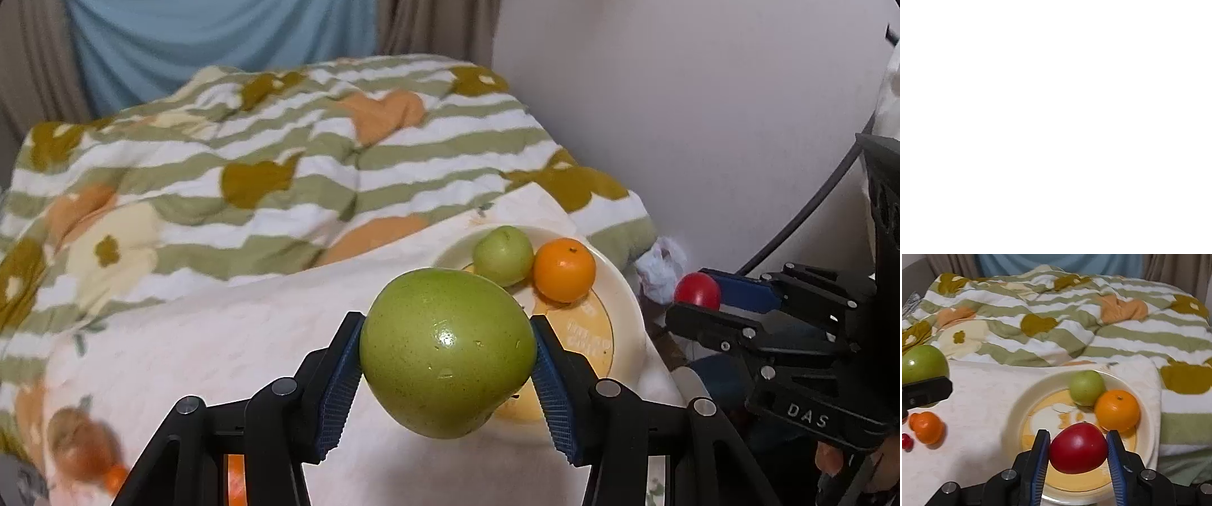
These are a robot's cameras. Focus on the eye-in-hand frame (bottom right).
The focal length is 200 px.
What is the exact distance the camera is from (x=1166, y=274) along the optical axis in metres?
1.023

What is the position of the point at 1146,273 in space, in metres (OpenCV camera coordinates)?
(0.577, -0.715, 1.108)

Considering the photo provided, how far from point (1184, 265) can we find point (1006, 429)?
1348 mm

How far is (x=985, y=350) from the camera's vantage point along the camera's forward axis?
74.7 cm

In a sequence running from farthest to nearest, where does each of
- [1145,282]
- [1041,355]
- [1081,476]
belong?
1. [1145,282]
2. [1041,355]
3. [1081,476]

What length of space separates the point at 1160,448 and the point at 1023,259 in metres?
1.545

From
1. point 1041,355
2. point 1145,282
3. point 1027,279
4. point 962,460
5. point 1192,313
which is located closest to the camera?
point 962,460

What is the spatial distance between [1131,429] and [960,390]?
0.321 m

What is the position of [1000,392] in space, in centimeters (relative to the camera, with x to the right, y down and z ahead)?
(-10.1, 2.1, 35.2)

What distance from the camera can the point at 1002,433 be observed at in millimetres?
255

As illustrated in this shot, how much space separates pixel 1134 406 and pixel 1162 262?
3.899 feet

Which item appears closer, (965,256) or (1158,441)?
(1158,441)

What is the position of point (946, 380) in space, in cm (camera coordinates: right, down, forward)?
(-8.6, -0.1, 14.1)

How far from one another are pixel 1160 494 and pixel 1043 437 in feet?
0.228

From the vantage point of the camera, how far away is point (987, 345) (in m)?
0.766

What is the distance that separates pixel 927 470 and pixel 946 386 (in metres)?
0.232

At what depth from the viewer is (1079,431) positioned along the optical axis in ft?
0.368

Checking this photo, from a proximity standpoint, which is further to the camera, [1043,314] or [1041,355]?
[1043,314]

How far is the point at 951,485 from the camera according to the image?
0.070m

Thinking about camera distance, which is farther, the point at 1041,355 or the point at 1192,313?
the point at 1192,313

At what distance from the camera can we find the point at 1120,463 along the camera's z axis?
0.085 m

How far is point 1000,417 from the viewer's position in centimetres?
31.6

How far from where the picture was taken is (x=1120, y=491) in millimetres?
74
